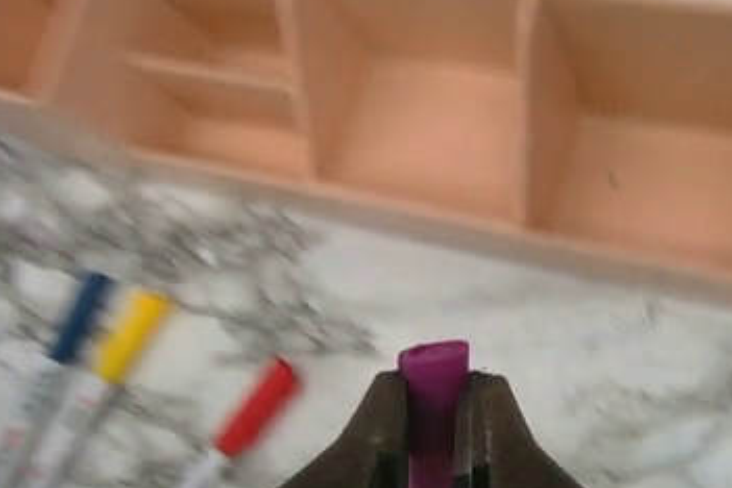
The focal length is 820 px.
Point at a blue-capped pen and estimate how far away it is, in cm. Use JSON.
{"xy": [32, 413], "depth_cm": 34.2}
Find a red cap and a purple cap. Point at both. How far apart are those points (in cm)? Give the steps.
Red cap: pixel (278, 382), depth ≈ 31.2 cm
Purple cap: pixel (436, 368), depth ≈ 14.2 cm
Difference across the image ≈ 7.3 cm
Depth difference = 31.2 − 14.2 = 17.0 cm
Straight-line distance = √(difference across the image² + depth difference²) = √(7.3² + 17.0²) = 18.5 cm
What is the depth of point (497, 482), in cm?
9.2
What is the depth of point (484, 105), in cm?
29.6
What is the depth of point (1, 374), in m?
0.36
